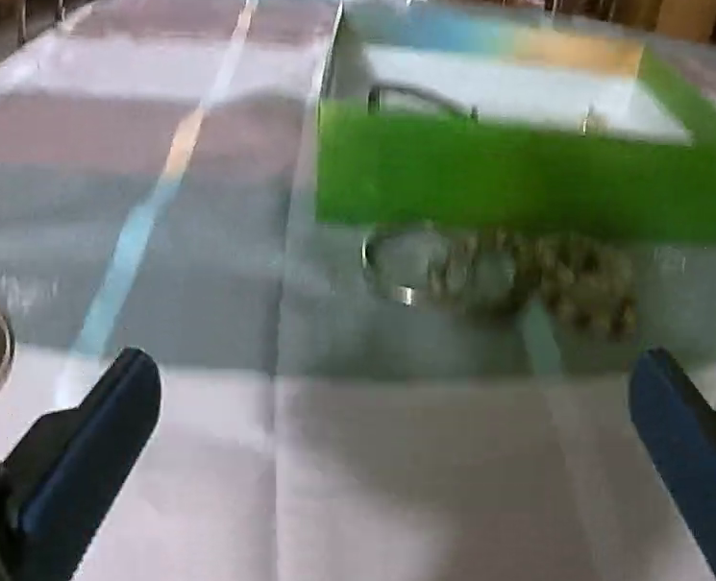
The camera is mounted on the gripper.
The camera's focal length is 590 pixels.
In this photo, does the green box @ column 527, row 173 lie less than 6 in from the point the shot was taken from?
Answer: nope
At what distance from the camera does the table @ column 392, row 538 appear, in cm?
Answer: 19.8
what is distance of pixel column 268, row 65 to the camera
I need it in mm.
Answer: 510
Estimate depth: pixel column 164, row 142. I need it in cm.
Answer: 39.0
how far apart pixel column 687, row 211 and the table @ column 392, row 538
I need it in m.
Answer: 0.267
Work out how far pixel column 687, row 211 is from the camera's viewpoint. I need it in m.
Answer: 0.325
